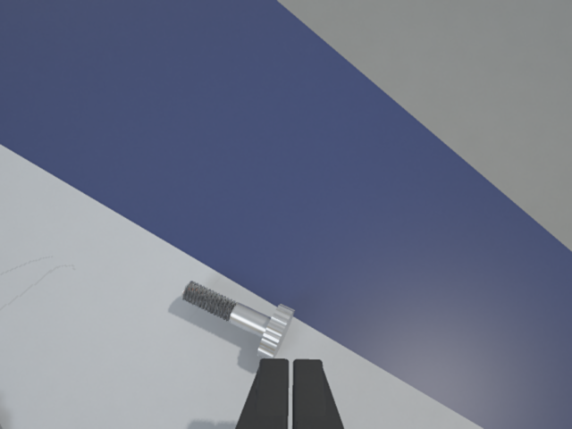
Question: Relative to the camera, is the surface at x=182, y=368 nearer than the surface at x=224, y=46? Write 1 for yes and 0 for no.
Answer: 1

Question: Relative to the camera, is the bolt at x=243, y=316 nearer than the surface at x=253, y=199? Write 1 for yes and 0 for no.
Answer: 1

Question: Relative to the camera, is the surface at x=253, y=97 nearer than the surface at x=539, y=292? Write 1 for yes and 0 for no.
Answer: 0

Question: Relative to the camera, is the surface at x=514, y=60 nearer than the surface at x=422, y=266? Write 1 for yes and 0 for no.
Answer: 0

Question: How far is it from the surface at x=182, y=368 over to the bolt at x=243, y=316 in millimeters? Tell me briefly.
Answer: Somewhere around 28mm.

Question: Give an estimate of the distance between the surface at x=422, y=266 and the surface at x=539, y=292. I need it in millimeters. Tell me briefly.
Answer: Estimated: 50mm.

